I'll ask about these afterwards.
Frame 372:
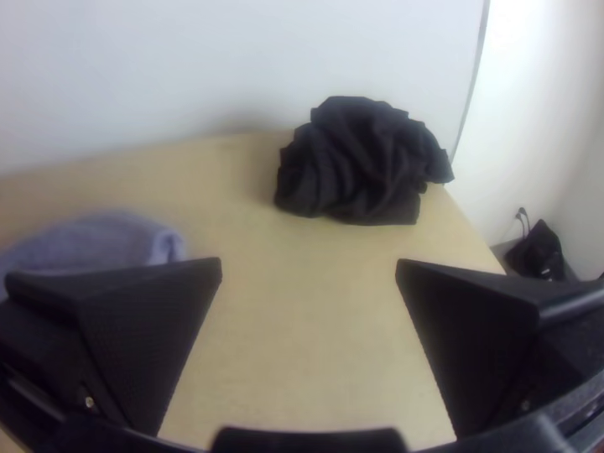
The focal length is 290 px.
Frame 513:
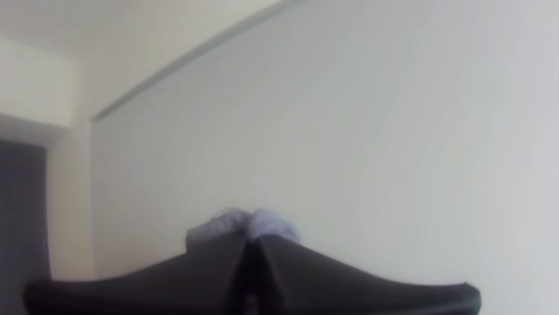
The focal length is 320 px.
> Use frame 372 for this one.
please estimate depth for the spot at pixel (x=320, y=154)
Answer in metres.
roughly 0.318 m
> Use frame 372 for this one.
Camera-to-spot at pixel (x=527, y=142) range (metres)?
roughly 0.767 m
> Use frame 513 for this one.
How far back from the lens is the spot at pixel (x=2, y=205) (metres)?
roughly 1.118 m
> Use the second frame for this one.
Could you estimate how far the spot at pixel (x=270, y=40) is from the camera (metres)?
roughly 0.735 m
